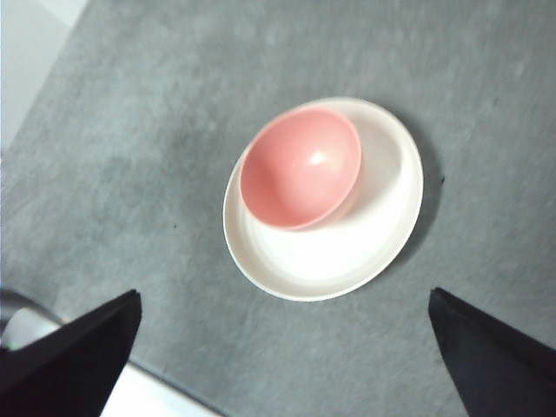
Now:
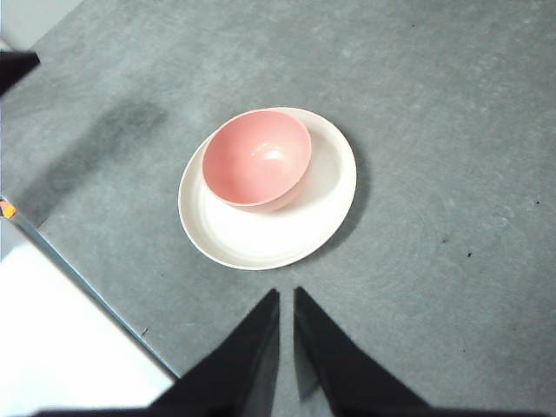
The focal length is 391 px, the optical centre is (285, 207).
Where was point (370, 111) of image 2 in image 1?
[307, 81]
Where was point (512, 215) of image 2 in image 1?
[474, 123]
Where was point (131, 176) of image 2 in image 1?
[115, 230]
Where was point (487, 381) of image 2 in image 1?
[502, 302]
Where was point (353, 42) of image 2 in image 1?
[273, 24]
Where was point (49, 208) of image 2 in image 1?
[56, 287]
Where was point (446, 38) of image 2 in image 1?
out of view
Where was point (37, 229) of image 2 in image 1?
[51, 309]
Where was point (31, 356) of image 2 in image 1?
out of view
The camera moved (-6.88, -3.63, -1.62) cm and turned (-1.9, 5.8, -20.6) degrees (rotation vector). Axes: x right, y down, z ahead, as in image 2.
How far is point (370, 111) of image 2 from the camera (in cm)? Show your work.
In image 1: (307, 81)
Lens distortion: small
Without the rotation = (307, 81) rotated by (1.9, -5.8, 20.6) degrees = (314, 77)
Disparity in x = 314 - 370 = -56 px
Pixels from centre = 314 - 285 = 29 px
Depth = (focal length * move right - pixels from centre * move ahead) / disparity = (391 * (-6.88) - 29 * (-1.62)) / (-56) = (-2690.08 - (-46.98)) / (-56) = -2643.1 / (-56) = 47.2 cm
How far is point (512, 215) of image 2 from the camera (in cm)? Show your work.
In image 1: (474, 123)
Lens distortion: small
Without the rotation = (474, 123) rotated by (1.9, -5.8, 20.6) degrees = (447, 176)
Disparity in x = 447 - 512 = -65 px
Pixels from centre = 447 - 285 = 162 px
Depth = (focal length * move right - pixels from centre * move ahead) / disparity = (391 * (-6.88) - 162 * (-1.62)) / (-65) = (-2690.08 - (-262.44)) / (-65) = -2427.64 / (-65) = 37.3 cm
